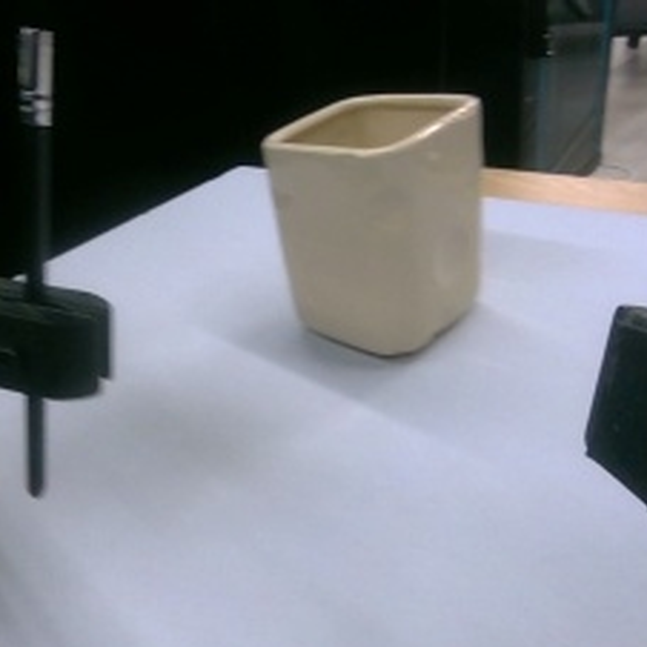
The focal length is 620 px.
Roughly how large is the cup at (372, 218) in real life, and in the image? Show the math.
True size ~ 13.3 cm
Opposite edges: (372, 95), (372, 350)
Size in pixels = 350 - 95 = 255 px
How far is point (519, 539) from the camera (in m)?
0.215
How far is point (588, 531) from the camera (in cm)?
21.2
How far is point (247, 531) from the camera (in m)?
0.242
